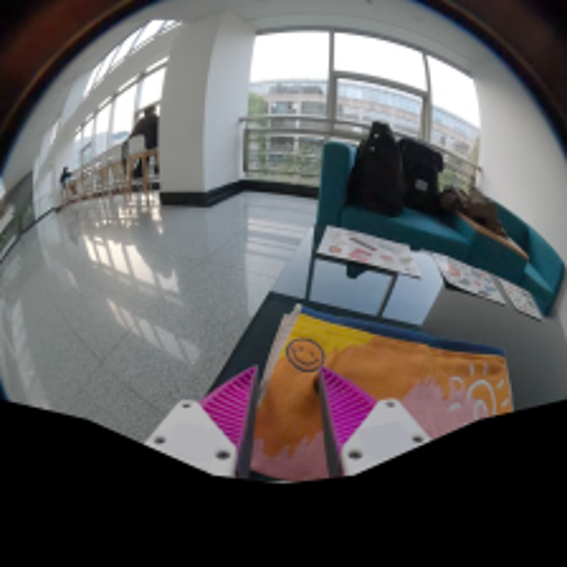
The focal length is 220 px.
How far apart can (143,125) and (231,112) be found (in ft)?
4.34

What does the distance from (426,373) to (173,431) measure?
0.774 ft

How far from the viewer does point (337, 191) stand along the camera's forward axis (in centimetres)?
77.4

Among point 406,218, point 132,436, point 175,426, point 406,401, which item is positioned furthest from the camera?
point 406,218

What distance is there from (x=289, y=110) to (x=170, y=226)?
211.9cm

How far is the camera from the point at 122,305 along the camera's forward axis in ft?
3.07

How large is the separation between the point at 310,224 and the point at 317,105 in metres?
1.77

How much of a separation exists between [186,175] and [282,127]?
1.36 m

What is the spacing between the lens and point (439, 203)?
0.93m

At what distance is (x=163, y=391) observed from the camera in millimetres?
610

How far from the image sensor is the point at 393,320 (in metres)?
0.27

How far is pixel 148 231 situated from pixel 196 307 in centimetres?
125.8

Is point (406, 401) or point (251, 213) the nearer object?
point (406, 401)

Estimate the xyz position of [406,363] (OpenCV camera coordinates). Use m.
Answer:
(0.132, 0.087, 0.202)

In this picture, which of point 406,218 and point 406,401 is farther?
point 406,218

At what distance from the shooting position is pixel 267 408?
16.6 centimetres

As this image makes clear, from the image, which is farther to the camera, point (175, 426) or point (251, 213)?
point (251, 213)

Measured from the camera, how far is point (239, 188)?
2755 millimetres

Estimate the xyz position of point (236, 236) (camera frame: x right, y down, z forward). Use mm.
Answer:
(-356, -348, 1621)

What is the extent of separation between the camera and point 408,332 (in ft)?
0.77

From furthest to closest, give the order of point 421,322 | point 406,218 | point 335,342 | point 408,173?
point 408,173
point 406,218
point 421,322
point 335,342

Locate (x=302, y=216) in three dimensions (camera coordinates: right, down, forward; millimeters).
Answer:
(177, -636, 2057)

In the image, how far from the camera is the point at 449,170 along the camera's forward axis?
1.89m
